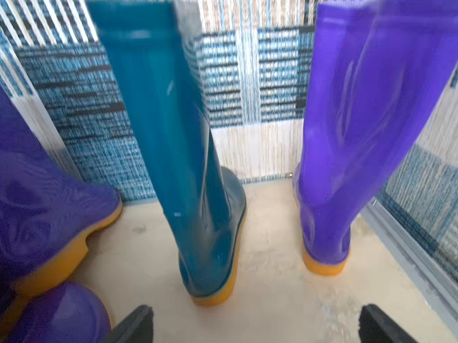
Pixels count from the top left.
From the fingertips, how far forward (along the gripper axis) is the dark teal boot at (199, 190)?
9.7 centimeters.
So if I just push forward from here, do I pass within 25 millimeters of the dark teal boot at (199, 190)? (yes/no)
No.
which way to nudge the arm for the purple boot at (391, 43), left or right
Right.
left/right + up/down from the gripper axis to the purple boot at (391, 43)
9.8 centimeters to the right and 10.6 centimeters up.
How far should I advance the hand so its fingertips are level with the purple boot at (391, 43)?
13.5 centimeters.
